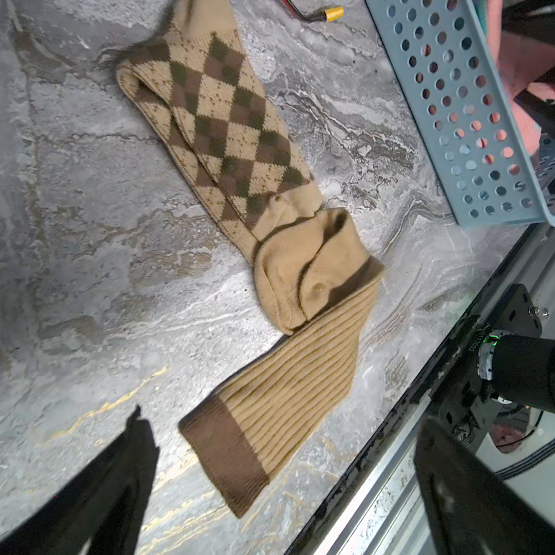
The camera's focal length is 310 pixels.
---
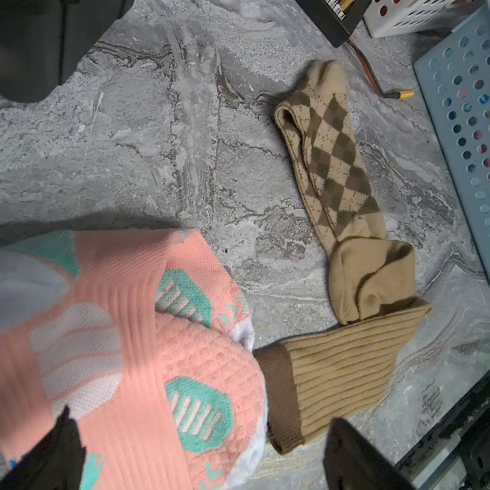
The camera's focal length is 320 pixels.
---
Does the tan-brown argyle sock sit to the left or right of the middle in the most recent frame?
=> Right
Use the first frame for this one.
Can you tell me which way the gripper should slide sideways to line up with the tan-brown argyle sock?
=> Left
